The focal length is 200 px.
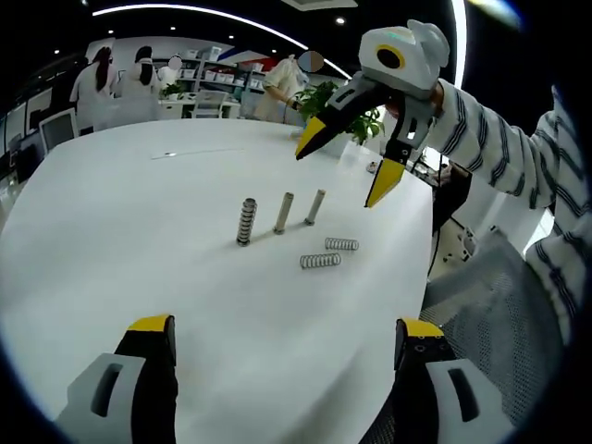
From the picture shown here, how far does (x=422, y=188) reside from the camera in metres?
1.101

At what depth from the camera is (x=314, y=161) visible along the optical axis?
2.087ft

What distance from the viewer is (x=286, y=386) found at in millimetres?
117

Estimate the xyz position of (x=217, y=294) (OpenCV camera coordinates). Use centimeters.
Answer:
(-6.9, 6.0, 16.8)

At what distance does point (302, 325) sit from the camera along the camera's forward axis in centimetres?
16.8

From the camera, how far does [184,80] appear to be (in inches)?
138.57

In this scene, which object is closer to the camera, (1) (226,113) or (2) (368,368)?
(2) (368,368)

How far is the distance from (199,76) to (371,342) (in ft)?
20.383

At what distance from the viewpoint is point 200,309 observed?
0.150 m

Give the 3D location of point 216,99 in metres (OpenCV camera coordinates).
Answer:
(-1.184, -2.083, 2.438)

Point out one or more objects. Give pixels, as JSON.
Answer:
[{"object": "white desk", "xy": [111, 231]}]

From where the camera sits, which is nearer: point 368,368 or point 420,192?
point 368,368

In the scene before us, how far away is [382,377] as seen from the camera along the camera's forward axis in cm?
13.4

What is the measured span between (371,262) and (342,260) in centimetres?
5.2

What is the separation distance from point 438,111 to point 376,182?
0.461 feet

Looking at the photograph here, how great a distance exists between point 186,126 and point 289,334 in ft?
2.869

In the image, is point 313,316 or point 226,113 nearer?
point 313,316

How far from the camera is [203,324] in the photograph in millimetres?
140
